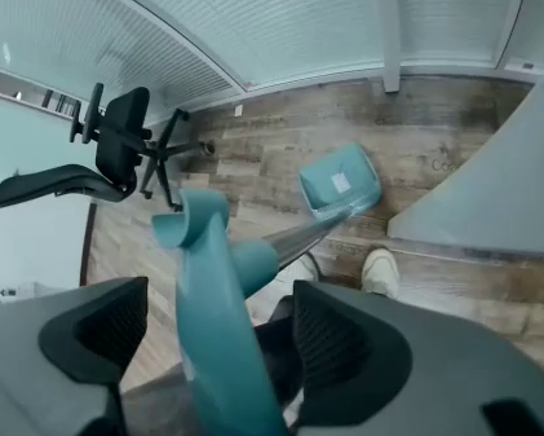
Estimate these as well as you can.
measured distance the spot at <389, 189> to the spot at <132, 153> (millimeters) = 998
distance from camera to the spot at <96, 261> (millimeters) = 1640
depth reading for the spot at <212, 54> (millimeters) = 596
real distance the spot at <212, 54> to the spot at <321, 16> (millimeters) = 442
distance from camera to the spot at <132, 153> (millimeters) = 661
the spot at <340, 120> observed depth (millimeters) = 693
